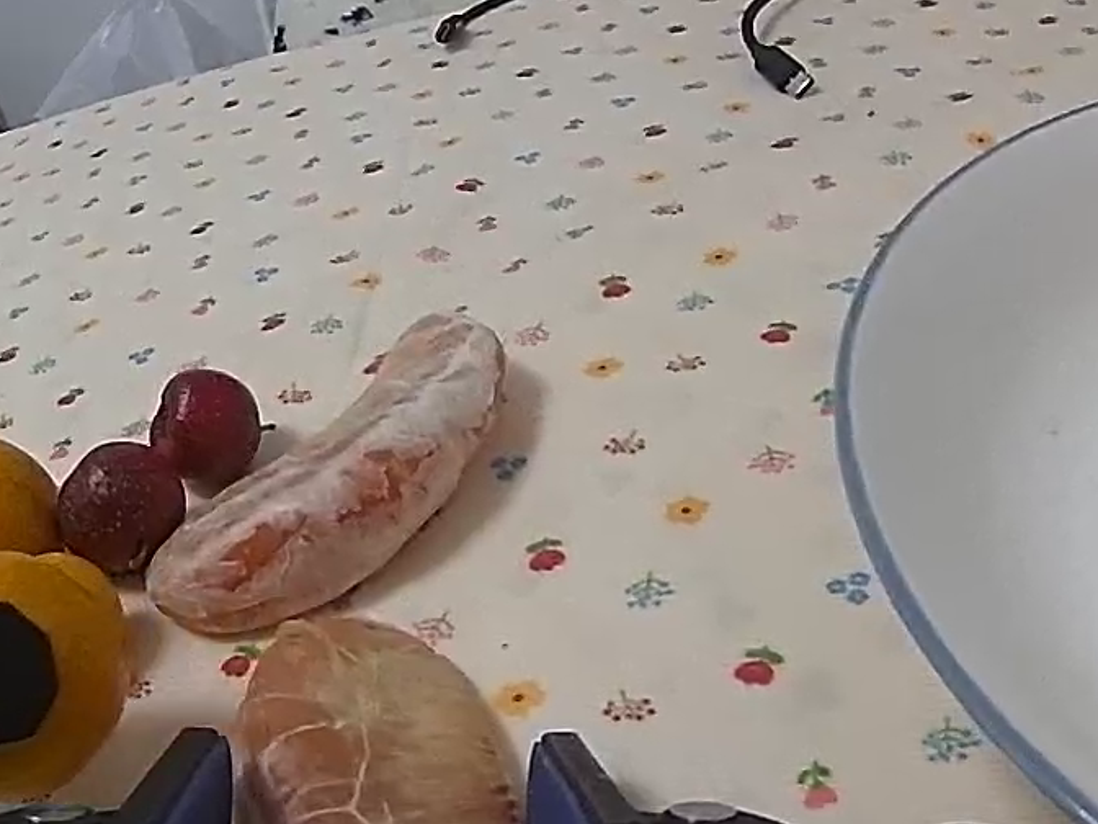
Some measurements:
**If you ran np.flipud on the photo, which side would the brown round fruit seen at x=205, y=432 appear on, right or left?
A) left B) right**
A) left

**Suppose the image is cut in two down the middle and only the right piece is saved. Is the brown round fruit seen at x=205, y=432 in the saved piece?
A) no B) yes**
A) no

